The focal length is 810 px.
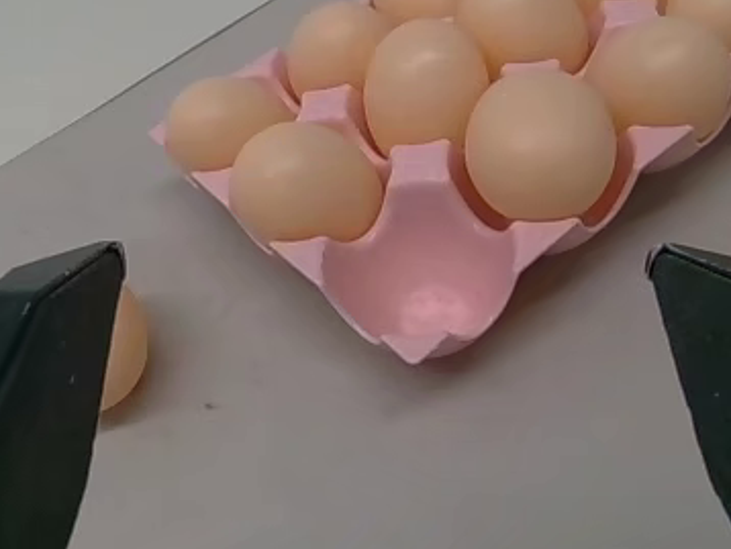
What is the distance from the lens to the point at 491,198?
0.208 m

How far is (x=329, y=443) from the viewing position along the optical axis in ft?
0.678

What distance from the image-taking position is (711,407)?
0.094 meters

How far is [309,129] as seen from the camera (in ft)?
0.741

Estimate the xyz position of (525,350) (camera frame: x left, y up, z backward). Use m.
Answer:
(-0.042, -0.020, -0.218)

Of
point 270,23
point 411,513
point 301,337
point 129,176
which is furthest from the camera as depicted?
point 270,23

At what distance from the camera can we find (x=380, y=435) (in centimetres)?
20.6

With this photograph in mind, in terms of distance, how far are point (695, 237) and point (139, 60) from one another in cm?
23.8

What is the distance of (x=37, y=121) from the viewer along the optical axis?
325 mm

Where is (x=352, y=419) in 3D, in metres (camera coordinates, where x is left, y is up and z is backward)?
(0.004, -0.037, -0.211)

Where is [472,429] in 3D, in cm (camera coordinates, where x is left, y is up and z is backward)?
(-2.6, -3.8, -20.3)

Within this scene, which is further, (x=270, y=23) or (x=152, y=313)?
(x=270, y=23)

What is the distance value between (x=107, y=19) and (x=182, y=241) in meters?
0.174

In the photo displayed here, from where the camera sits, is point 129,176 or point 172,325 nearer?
point 172,325

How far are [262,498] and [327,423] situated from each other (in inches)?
1.00

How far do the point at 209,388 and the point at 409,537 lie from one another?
7.0 cm

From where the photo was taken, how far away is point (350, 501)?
0.195 metres

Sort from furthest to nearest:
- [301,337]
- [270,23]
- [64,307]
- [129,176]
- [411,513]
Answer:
[270,23], [129,176], [301,337], [411,513], [64,307]

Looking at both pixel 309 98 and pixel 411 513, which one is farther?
pixel 309 98

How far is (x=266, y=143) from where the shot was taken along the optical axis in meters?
0.220

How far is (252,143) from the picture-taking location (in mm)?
222

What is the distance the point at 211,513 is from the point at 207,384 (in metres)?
0.039

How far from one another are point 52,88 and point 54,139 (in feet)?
0.136
